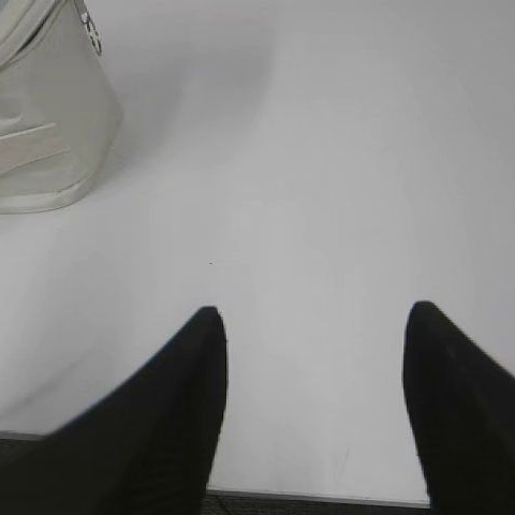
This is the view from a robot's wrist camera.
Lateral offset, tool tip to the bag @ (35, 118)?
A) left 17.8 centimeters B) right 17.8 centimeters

A)

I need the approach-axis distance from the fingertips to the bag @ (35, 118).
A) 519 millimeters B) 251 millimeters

B)

